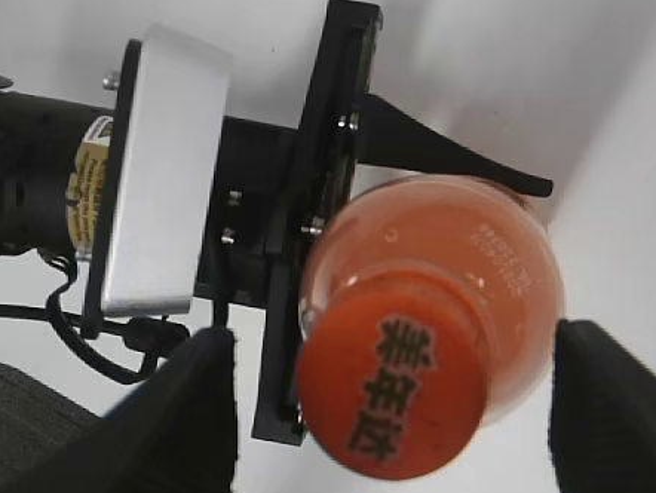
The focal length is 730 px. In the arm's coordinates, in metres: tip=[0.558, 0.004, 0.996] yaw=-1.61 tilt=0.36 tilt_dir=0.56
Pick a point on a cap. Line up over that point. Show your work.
Cap: at (394, 392)
Where the gripper would land: (396, 379)
Offset right in the image ≈ 0.002 m
Offset up in the image ≈ 0.003 m
Image right, in the arm's axes = (cos(yaw), sin(yaw)) = (cos(-1.61), sin(-1.61)) = (-0.039, -0.999)
Image up, in the arm's axes = (-sin(yaw), cos(yaw)) = (0.999, -0.039)
Move = offset right × image right + offset up × image up = 0.002 × (-0.039, -0.999) + 0.003 × (0.999, -0.039) = (0.003, -0.002) m
Goal = tip + move = (0.558, 0.004) + (0.003, -0.002) = (0.561, 0.002) m
Length of the move = √(0.003² + (-0.002)²) = 0.004 m
Lined up before moving (within 0.02 m)? 0.004 < 0.02, so yes
